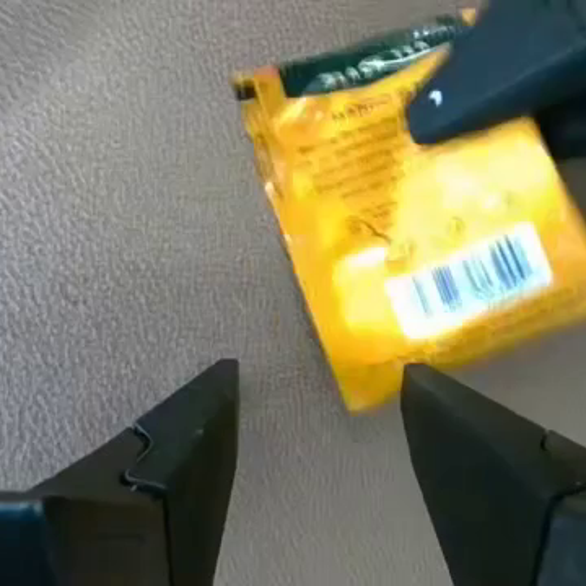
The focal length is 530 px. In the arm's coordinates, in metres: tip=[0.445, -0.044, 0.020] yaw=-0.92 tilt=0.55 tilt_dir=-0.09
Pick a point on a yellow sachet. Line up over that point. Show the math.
Yellow sachet: at (435, 267)
Spot straight below the gripper: (307, 384)
Error right in the picture ≈ 0.018 m
Error up in the picture ≈ 0.025 m
Picture right, in the arm's axes = (cos(yaw), sin(yaw)) = (cos(-0.92), sin(-0.92)) = (0.606, -0.796)
Picture up, in the arm's axes = (-sin(yaw), cos(yaw)) = (0.796, 0.606)
Move = error right × picture right + error up × picture up = 0.018 × (0.606, -0.796) + 0.025 × (0.796, 0.606) = (0.031, 0.001) m
Target = tip + move = (0.445, -0.044) + (0.031, 0.001) = (0.476, -0.043) m
Length of the move = √(0.031² + 0.001²) = 0.031 m
Lined up before moving (within 0.02 m)? 0.031 ≥ 0.02, so no
